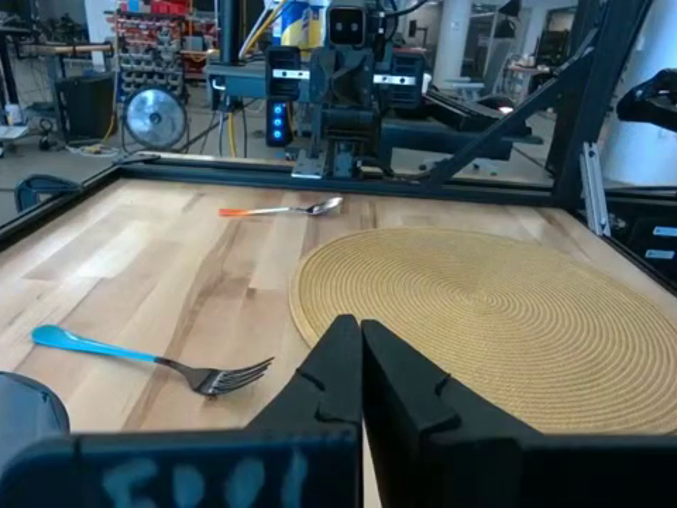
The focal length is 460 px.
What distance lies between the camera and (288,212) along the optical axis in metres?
0.468

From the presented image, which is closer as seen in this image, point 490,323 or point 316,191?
point 490,323

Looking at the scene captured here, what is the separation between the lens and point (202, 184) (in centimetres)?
52.9

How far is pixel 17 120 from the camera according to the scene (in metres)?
3.067

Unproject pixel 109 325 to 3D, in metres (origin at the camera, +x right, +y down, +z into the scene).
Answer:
(-0.157, 0.049, 0.305)

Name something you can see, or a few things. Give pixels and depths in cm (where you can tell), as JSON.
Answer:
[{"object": "spoon", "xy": [322, 206], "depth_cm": 47.5}, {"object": "fork", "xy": [150, 357]}]

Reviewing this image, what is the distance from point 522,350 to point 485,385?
4.8cm

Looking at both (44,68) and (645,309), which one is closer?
(645,309)

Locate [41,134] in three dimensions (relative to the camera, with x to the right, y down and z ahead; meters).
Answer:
(-2.019, -0.810, 3.016)

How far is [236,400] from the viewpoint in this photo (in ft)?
0.849

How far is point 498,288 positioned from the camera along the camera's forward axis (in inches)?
14.52

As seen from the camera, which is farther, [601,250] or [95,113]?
[95,113]

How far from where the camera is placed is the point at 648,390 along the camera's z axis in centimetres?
28.5

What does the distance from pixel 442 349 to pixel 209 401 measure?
0.150m

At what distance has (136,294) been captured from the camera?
0.338m

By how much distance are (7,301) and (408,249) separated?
32.0 centimetres

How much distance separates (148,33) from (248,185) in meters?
2.502

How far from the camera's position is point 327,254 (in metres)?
0.398
